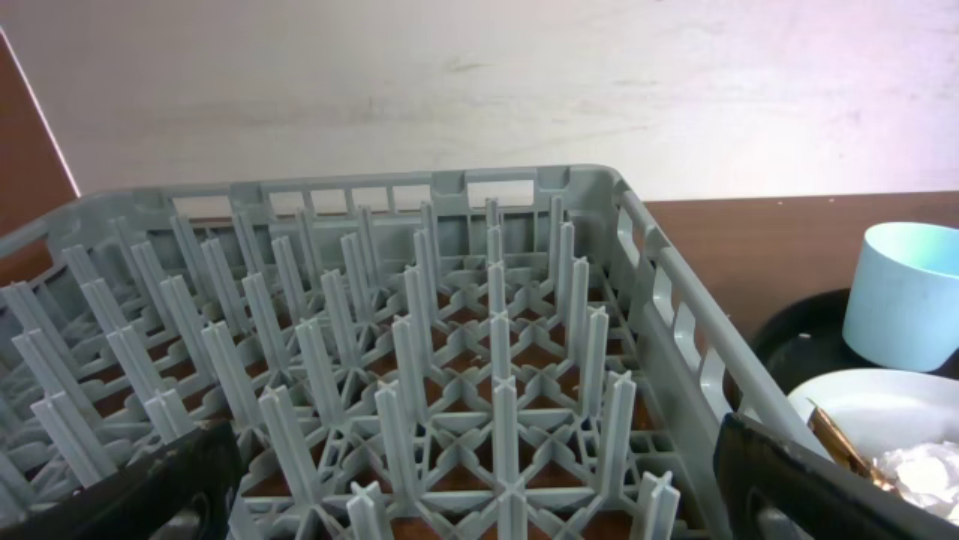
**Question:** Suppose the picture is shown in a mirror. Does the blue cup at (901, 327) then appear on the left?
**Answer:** yes

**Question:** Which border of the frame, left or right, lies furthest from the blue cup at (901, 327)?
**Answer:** left

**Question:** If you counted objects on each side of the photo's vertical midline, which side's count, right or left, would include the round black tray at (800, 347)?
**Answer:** right

